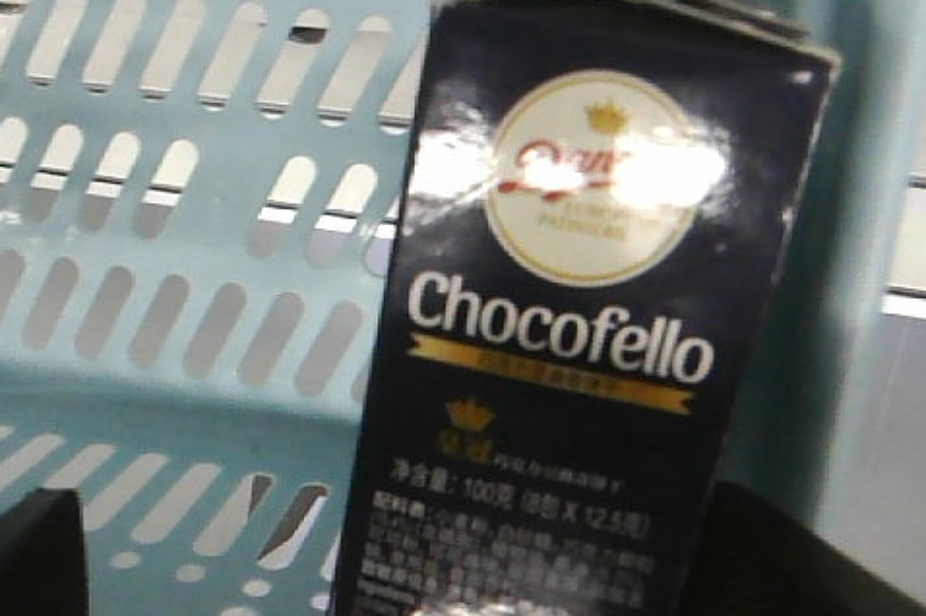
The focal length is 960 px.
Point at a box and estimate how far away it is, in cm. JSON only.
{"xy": [578, 409], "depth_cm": 10.4}
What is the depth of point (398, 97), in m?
0.27
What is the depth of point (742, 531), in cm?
10.6
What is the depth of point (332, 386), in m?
0.29
